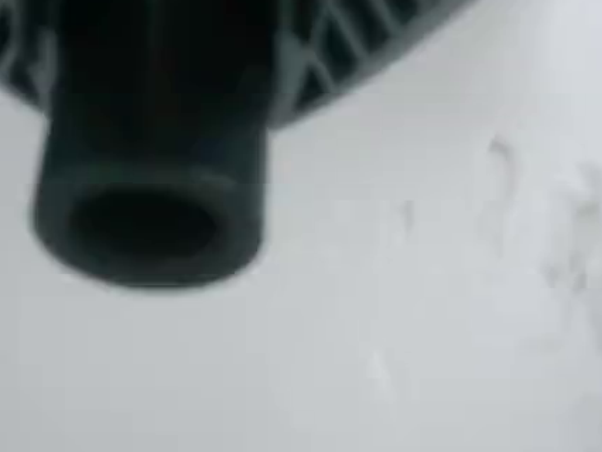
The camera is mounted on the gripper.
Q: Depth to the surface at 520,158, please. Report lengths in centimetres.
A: 22.0
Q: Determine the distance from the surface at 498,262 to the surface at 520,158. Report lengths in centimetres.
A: 3.8
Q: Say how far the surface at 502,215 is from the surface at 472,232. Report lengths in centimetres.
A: 1.2
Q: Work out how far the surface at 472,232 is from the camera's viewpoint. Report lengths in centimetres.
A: 22.8
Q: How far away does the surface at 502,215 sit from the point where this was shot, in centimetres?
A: 22.6
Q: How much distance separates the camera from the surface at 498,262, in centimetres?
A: 23.2
